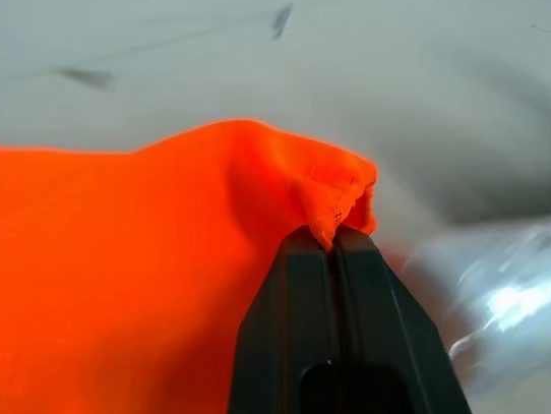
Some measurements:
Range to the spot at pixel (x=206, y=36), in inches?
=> Somewhere near 10 in.
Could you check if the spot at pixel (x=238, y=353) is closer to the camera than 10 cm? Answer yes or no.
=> Yes
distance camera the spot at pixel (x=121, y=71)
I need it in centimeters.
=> Maybe 21 cm.
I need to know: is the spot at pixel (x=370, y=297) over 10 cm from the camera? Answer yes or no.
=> No
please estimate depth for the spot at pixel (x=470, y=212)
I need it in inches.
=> It's 7 in away.
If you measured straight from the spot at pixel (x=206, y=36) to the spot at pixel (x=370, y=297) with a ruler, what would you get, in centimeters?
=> It comes to 23 cm.
